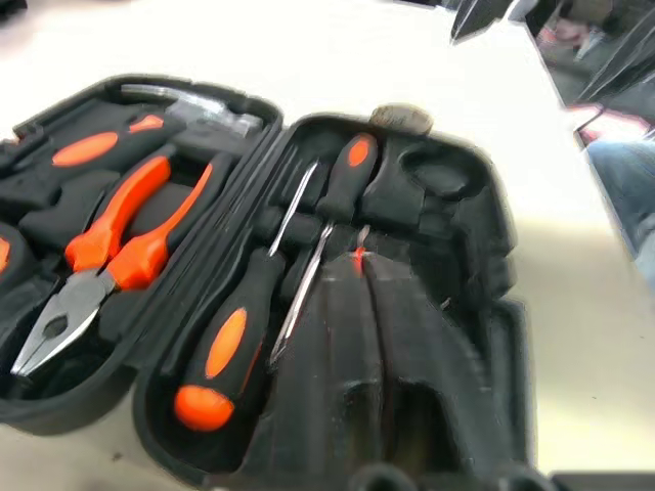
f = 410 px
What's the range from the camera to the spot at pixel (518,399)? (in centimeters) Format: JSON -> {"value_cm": 15}
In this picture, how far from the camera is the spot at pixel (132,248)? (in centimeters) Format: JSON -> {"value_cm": 18}
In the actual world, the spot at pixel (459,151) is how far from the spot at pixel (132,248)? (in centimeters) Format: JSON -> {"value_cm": 22}
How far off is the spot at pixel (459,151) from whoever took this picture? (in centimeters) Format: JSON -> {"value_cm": 28}
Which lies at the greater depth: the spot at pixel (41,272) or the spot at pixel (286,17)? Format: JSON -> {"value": "spot at pixel (286,17)"}
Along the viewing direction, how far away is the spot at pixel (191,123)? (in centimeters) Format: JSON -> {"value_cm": 27}
